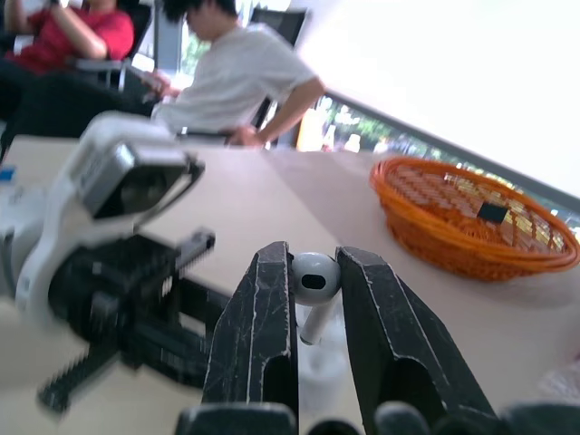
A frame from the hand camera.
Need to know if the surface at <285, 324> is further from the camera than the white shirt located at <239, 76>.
no
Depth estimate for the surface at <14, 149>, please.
Roughly 50.6 cm.
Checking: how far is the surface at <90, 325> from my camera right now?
Estimated at 15.5 cm.
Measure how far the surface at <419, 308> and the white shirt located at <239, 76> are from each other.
Just about 126.9 cm.
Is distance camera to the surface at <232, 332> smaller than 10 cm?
yes
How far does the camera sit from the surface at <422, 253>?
Around 42.9 cm.
